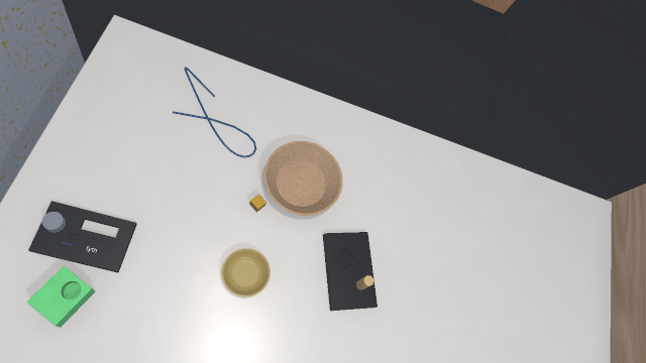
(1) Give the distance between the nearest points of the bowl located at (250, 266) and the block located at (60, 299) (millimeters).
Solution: 196mm.
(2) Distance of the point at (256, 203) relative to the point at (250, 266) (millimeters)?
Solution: 113mm.
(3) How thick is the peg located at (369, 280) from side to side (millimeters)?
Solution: 18mm.
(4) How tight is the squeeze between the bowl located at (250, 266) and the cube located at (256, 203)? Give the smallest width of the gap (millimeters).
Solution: 72mm.
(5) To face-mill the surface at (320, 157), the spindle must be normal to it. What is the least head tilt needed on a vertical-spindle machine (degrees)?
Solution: 52°.
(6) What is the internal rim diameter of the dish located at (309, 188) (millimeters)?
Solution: 140mm.
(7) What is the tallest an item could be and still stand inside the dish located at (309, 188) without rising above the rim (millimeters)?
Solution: 29mm.
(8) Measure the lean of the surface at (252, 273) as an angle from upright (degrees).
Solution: 90°.
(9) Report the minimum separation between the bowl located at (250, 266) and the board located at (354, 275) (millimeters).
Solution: 103mm.
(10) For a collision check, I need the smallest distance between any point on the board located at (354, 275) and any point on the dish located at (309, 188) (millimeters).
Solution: 39mm.
